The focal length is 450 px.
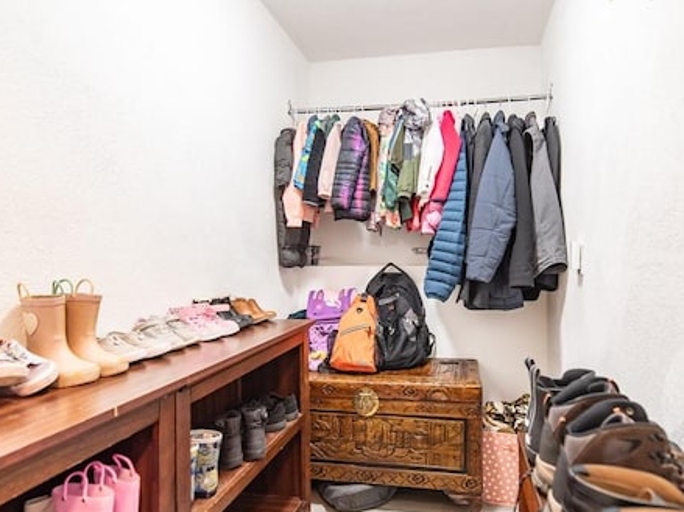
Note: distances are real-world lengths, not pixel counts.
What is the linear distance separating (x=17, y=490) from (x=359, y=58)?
8.78 ft

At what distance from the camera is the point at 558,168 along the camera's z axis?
1954 millimetres

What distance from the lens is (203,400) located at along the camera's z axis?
1.66 m

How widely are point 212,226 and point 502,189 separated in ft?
4.07

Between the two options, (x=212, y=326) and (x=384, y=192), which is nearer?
(x=212, y=326)

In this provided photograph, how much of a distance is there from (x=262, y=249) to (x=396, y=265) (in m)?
0.79

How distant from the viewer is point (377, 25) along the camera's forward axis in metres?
2.40

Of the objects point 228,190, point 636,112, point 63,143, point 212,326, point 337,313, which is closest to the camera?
point 636,112

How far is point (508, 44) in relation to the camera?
8.26 feet

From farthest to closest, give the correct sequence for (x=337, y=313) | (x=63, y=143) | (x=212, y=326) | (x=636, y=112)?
(x=337, y=313) → (x=212, y=326) → (x=63, y=143) → (x=636, y=112)

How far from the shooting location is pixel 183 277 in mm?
1672

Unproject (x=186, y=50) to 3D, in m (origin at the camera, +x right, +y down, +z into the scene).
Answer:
(-0.55, -0.75, 1.70)

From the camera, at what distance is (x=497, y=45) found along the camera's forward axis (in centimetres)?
254

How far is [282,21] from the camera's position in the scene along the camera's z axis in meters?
2.44

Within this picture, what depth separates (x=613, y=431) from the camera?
572 mm

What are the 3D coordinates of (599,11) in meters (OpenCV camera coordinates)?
(0.81, -0.77, 1.34)

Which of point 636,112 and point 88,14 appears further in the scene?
point 88,14

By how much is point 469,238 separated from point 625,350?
3.17 feet

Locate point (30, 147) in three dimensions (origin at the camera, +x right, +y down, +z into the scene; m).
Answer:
(-0.71, -0.25, 1.13)

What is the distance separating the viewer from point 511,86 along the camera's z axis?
8.32 ft

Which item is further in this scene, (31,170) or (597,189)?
(597,189)

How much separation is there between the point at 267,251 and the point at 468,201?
104cm

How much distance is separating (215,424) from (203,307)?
39 centimetres
